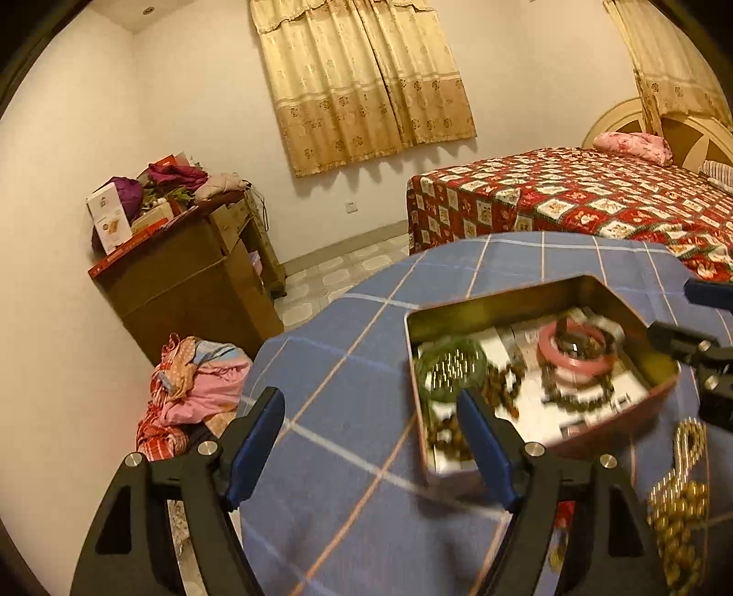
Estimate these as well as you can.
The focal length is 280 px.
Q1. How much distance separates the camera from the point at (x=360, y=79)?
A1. The depth is 58.6 inches.

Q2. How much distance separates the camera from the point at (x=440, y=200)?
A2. The depth is 40.4 inches.

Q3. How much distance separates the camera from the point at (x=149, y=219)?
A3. The depth is 32.5 inches.

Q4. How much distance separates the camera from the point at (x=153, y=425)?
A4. The depth is 28.5 inches.

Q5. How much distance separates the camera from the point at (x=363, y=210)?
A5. The depth is 82.6 inches.

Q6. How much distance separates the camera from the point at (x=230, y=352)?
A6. The depth is 38.8 inches.

